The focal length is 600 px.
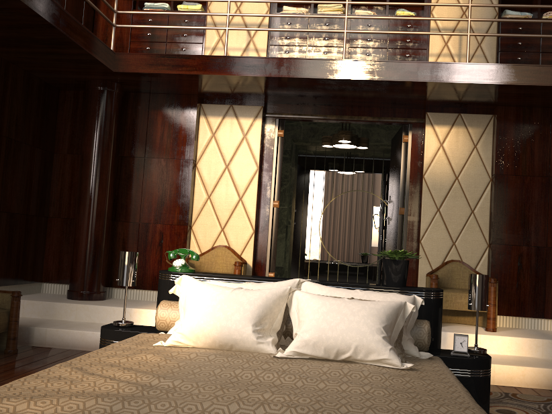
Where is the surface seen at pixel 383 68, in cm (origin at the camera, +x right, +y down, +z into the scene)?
(85, -110, 470)

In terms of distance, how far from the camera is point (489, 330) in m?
4.66

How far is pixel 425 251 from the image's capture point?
5.27 m

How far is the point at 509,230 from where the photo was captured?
510 cm

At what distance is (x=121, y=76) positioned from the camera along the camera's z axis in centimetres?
512

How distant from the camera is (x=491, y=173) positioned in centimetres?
525

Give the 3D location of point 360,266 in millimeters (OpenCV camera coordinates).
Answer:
(1036, 720, 7231)

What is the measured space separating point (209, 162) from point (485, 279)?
323 cm

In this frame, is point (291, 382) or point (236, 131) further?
point (236, 131)

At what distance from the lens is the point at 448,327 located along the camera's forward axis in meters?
4.77

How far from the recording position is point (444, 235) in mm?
5258

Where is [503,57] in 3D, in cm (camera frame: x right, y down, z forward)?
(207, -136, 537)

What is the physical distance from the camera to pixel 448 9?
5409 millimetres

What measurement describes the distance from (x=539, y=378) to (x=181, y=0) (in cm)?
399

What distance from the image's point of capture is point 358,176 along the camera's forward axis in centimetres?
731

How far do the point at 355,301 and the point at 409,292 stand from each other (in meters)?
0.70

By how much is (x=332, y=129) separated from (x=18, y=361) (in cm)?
440

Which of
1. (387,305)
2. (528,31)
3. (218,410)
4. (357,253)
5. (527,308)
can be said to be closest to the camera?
(218,410)

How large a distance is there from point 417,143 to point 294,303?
10.8ft

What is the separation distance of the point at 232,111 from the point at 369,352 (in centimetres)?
365

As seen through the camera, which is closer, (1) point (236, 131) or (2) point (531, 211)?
(2) point (531, 211)

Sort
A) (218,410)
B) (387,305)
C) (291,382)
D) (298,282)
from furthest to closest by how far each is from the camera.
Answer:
(298,282), (387,305), (291,382), (218,410)

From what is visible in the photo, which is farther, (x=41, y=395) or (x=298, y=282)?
(x=298, y=282)
